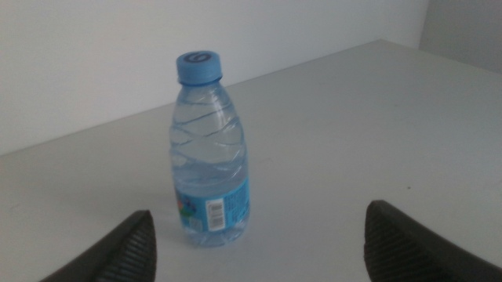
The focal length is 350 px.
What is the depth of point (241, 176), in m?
0.302
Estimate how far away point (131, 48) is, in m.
0.497
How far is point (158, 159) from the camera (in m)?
0.448
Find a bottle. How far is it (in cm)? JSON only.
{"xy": [215, 214], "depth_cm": 30.4}
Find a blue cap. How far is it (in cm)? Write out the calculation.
Location: (198, 63)
Edges: (177, 71), (220, 64)
Size in pixels = √((220 − 177)² + (71 − 64)²) = 44 px
True size ≈ 3.1 cm
Distance from the camera = focal length × true size ÷ size in pixels = 350 × 3.1 ÷ 44 = 24.7 cm
